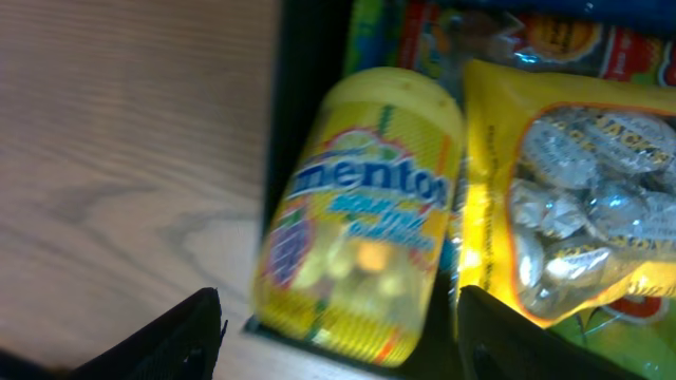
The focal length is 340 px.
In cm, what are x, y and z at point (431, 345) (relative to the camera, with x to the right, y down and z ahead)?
(3.7, 6.1, 13.1)

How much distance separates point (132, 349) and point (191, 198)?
0.169 metres

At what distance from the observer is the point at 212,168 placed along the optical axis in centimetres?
21.2

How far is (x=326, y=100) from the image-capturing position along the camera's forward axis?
124mm

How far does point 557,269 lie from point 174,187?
0.695ft

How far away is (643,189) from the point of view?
0.103 meters

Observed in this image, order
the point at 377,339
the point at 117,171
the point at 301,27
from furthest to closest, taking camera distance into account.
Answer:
1. the point at 117,171
2. the point at 301,27
3. the point at 377,339

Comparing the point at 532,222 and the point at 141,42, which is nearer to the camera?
the point at 532,222

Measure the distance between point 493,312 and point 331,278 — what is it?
0.041m

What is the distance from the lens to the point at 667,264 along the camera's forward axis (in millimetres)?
107

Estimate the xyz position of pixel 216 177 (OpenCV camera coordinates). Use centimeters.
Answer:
(-7.4, -0.7, 21.3)

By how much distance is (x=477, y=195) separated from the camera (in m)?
0.120

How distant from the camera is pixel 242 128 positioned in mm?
199

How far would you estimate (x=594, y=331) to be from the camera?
140 millimetres

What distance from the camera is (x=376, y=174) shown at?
101 millimetres

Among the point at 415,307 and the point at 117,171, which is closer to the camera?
the point at 415,307

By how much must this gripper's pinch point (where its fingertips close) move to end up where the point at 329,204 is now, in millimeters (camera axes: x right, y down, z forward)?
(-1, -30, 5)

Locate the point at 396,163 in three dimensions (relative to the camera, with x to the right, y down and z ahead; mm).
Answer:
(19, -8, 103)

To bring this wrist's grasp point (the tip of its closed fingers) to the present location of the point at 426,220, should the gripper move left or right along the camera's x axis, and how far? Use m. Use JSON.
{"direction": "right", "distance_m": 0.027}

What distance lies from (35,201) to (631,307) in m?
0.376

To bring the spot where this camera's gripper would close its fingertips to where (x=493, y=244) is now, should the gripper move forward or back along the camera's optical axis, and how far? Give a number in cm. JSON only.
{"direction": "forward", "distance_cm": 2.3}

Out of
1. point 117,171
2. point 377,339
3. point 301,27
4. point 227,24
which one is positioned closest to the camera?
point 377,339

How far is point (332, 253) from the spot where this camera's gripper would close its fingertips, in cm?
1.7

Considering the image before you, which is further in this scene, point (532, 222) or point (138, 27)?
point (138, 27)

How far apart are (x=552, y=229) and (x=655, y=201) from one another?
0.028 metres

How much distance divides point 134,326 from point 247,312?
0.107 metres

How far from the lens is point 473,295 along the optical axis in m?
0.085
